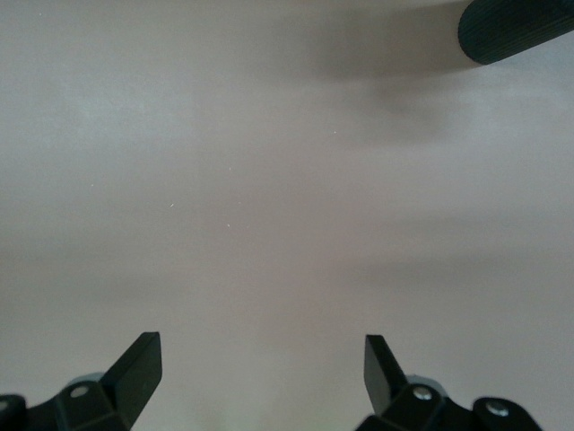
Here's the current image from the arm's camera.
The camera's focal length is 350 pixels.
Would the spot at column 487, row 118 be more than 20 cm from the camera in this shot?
Yep.
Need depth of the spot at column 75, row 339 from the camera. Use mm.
Approximately 604 mm.
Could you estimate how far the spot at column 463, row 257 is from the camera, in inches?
Approximately 22.6 in.
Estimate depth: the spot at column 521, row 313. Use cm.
Approximately 59.2 cm.
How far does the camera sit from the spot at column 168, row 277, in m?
Approximately 0.582 m.
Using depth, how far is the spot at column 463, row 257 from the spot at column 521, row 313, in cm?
Approximately 15.1 cm.
